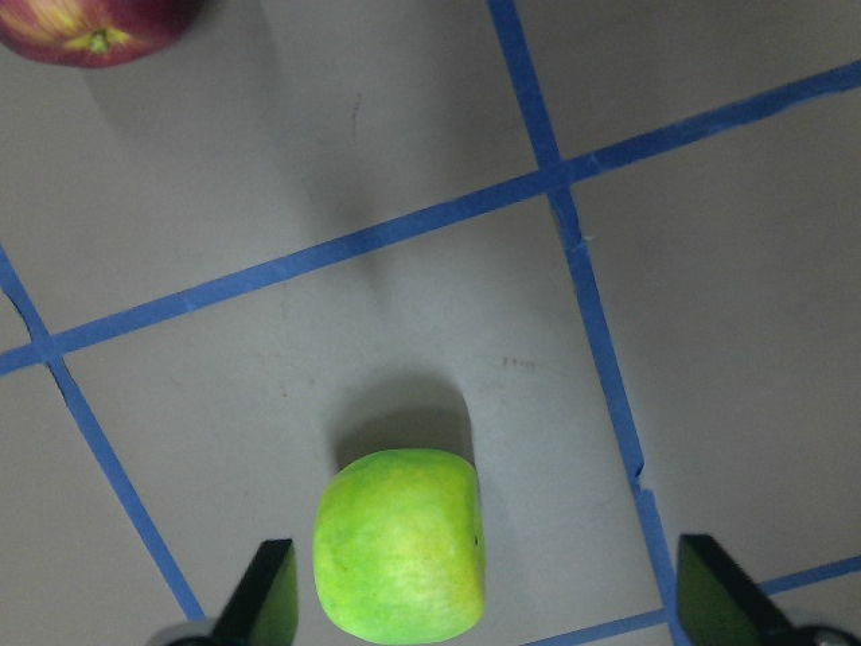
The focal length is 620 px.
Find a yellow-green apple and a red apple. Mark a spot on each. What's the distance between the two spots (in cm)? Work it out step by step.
Yellow-green apple: at (398, 537), depth ≈ 23.2 cm
Red apple: at (63, 32), depth ≈ 19.0 cm
Gap in the image plane ≈ 19.6 cm
Depth gap = 23.2 − 19.0 = 4.2 cm
Total distance = √(gap in the image plane² + depth gap²) = √(19.6² + 4.2²) = 20.0 cm
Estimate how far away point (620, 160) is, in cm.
25.6
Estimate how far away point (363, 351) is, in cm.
28.1
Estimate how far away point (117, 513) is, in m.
0.306
